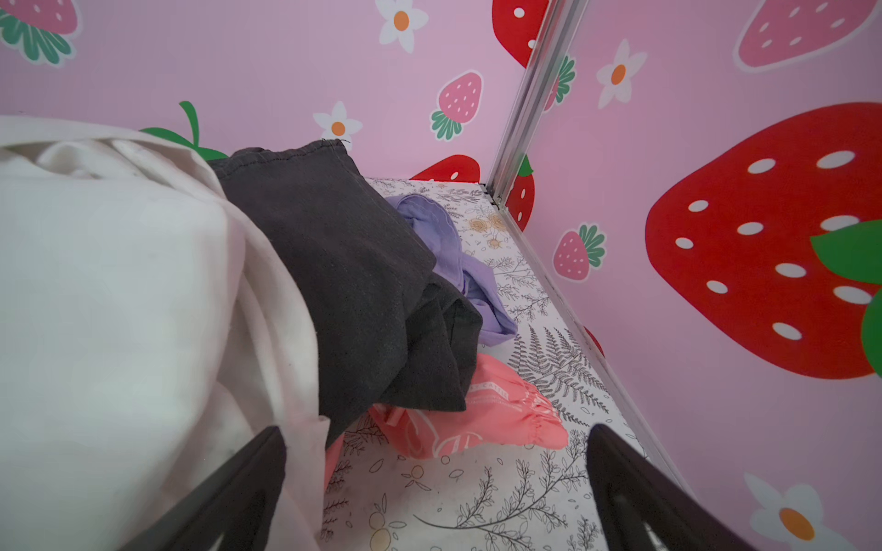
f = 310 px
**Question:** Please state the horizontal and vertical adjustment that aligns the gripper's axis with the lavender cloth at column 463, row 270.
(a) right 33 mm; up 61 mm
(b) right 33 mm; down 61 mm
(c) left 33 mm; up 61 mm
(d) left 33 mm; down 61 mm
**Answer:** b

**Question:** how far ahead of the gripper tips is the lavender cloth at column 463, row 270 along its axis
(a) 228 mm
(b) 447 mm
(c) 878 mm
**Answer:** a

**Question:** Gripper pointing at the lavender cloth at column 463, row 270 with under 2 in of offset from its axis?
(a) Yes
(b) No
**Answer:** b

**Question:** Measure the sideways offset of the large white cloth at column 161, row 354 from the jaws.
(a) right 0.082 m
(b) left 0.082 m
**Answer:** b

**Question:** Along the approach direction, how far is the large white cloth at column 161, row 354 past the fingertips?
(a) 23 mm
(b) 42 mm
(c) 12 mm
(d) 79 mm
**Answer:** c

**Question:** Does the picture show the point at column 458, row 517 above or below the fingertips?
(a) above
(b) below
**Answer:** b

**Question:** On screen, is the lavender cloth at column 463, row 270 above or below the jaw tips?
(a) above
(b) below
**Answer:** a

